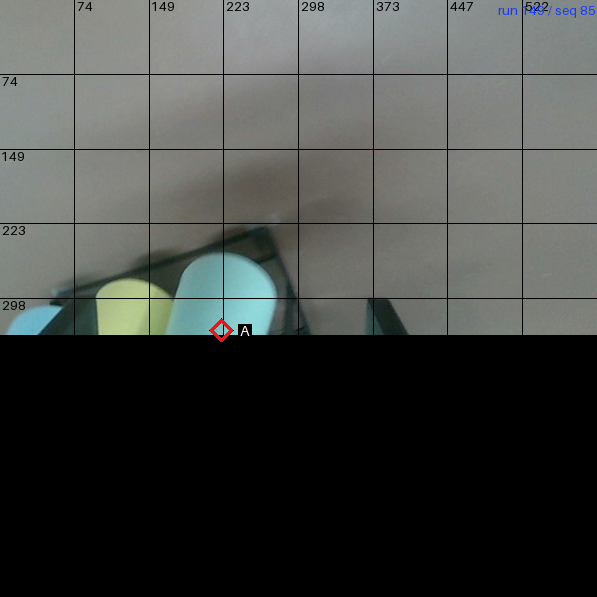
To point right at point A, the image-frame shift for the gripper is down.
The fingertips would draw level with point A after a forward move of nine centimetres.
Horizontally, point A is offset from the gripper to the left.
